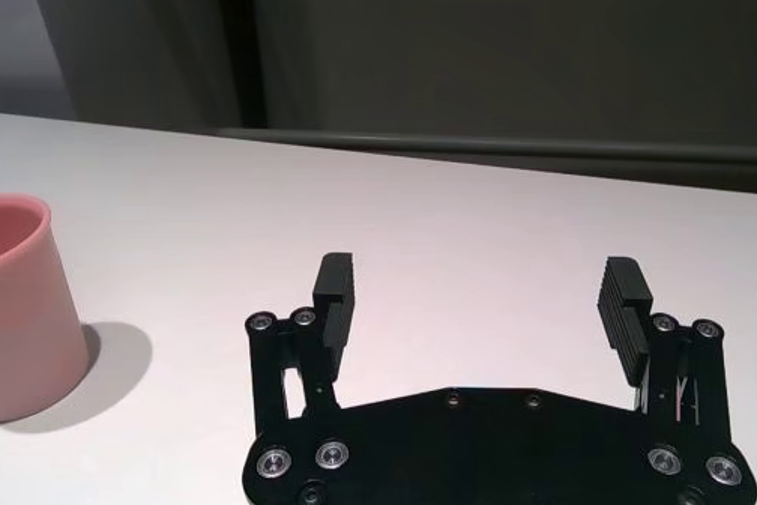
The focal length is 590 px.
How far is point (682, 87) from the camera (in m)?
0.899
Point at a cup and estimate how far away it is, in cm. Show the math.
Position in the image: (9, 328)
Endpoints: (23, 196), (23, 418)
Size in pixels = 418 - 196 = 222 px
True size: about 9.8 cm
Distance = focal length * true size / size in pixels = 590 * 9.8 / 222 = 26.0 cm
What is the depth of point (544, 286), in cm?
33.9
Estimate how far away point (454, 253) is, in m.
0.367
